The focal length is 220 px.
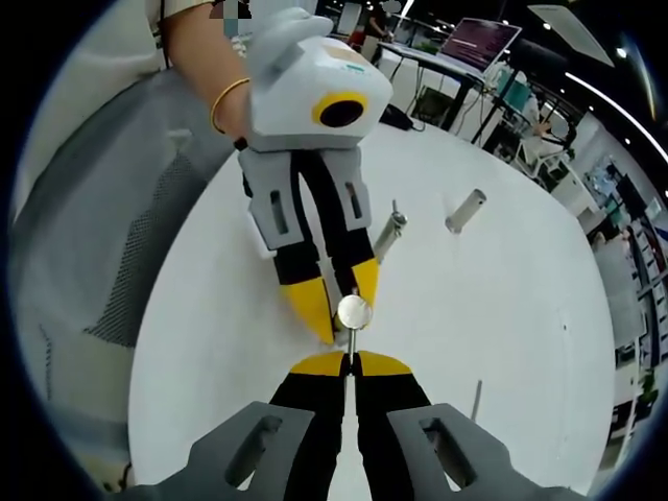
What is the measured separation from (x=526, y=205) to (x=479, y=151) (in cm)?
18.5

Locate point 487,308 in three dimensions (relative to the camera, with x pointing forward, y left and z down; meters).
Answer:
(0.216, -0.167, 0.062)

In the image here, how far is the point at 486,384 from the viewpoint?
0.548ft

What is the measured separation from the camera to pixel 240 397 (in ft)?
0.423

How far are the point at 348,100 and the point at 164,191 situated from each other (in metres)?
0.244

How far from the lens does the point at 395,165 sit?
31.1 cm

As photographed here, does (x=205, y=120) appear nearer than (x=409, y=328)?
No

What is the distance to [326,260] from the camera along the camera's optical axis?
0.672 ft

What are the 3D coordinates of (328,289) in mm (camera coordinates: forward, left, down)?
(191, 14, 30)

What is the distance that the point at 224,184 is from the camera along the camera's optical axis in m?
0.227

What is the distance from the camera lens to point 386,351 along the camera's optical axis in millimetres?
172

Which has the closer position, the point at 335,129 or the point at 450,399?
the point at 335,129

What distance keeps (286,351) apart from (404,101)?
2.066 meters

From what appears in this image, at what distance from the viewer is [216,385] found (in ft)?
0.420

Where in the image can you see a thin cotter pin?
(351, 340)

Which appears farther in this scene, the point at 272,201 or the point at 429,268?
the point at 429,268

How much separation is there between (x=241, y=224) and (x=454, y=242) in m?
0.247

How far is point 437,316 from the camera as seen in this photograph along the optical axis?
0.198 m
